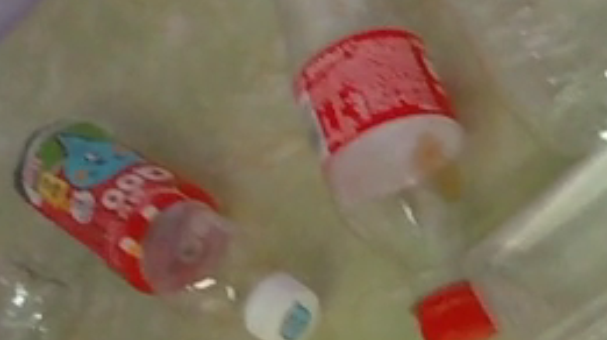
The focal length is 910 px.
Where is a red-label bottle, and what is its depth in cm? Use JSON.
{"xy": [363, 98], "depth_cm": 36.7}
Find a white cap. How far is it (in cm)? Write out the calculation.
Pixel: (282, 308)
Edge pixels: (251, 292), (311, 332)
Size in the image = √((311 − 251)² + (332 − 292)²) = 72 px
True size ≈ 3.4 cm
Depth = focal length × true size ÷ size in the image = 910 × 3.4 ÷ 72 = 43.0 cm
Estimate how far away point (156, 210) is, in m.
0.441
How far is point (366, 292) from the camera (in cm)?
41.5
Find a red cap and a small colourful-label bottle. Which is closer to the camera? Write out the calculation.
Red cap: pixel (452, 315), depth ≈ 33.9 cm
Small colourful-label bottle: pixel (119, 210), depth ≈ 44.7 cm
Depths: 33.9 < 44.7
Answer: red cap
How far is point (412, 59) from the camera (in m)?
0.381
